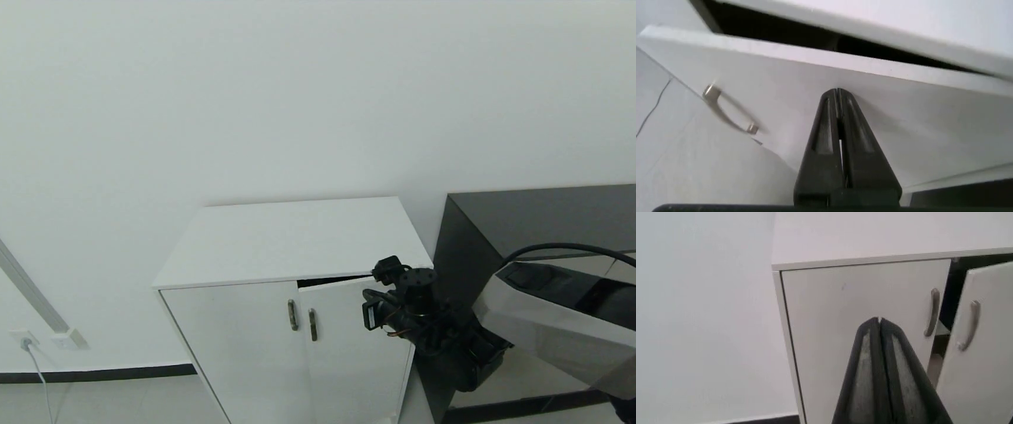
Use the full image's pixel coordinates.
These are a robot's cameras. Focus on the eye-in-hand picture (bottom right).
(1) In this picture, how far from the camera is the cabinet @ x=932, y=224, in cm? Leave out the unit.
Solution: 46.3
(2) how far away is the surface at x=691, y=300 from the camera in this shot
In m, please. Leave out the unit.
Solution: 0.706
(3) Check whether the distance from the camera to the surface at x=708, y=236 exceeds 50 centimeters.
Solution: yes
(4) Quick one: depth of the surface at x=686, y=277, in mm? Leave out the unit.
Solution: 676
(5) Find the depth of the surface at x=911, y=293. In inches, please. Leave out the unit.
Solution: 16.6
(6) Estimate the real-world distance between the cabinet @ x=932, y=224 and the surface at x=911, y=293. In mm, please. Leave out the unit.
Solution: 121
